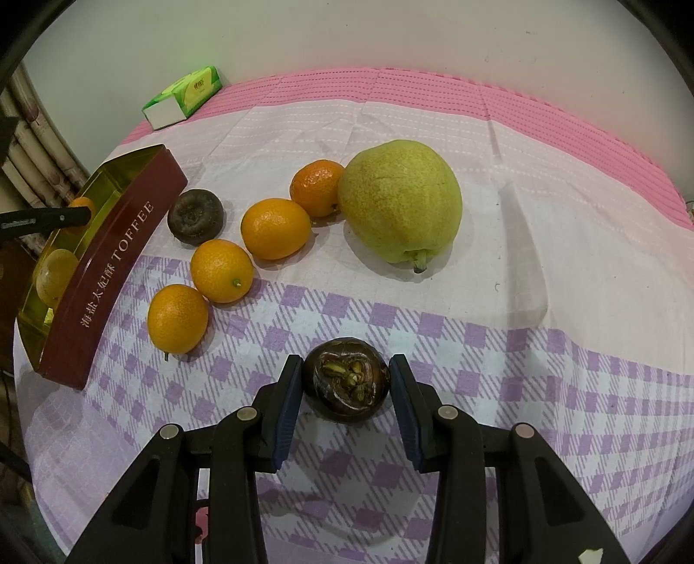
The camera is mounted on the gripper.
Operator: Which is closest to the camera between the point at (374,314) and the point at (379,215)?
Robot: the point at (379,215)
Operator: What is the distance between the camera and the point at (324,403) in millimetres?
Robot: 104 mm
Operator: I need to know if the point at (268,463) is closer than 34 mm to the camera.
Robot: no
Operator: Which is nearest the camera out of the point at (378,126) and the point at (345,234)?
Robot: the point at (345,234)
